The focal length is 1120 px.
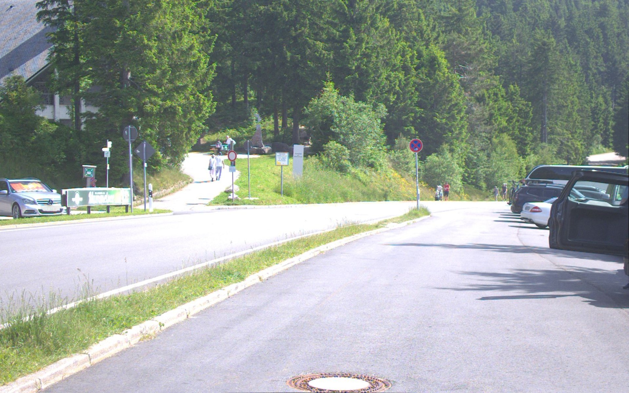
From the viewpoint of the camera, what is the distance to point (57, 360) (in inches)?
334

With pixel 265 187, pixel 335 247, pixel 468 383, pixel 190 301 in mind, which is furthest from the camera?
pixel 265 187

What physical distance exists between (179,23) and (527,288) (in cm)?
4487

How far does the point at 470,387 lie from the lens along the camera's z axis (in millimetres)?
8276

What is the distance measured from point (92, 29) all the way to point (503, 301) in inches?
2411

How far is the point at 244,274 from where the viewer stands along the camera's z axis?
15028mm

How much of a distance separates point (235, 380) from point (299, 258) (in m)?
10.6

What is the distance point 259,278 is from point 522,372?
689 centimetres

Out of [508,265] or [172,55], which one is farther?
[172,55]

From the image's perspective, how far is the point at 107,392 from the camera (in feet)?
25.7

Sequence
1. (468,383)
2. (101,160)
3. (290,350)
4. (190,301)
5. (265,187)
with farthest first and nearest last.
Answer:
(265,187) > (101,160) > (190,301) > (290,350) > (468,383)

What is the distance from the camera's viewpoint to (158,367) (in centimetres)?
888

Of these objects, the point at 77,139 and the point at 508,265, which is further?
the point at 77,139

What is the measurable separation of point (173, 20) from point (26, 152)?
10.4 metres

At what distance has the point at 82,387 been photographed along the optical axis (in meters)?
7.96

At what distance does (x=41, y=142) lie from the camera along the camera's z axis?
59.4m

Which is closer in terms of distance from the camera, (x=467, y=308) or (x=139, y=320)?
(x=139, y=320)

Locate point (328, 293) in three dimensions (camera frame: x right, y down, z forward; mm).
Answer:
(203, 1280, 14368)

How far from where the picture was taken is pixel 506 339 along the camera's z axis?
10.6m

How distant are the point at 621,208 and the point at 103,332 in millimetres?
7725

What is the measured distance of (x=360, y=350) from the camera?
9.92 m

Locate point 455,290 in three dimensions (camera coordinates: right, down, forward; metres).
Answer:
(1.92, 1.30, 15.11)

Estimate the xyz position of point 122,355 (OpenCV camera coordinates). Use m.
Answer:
(-1.57, 1.34, 9.30)
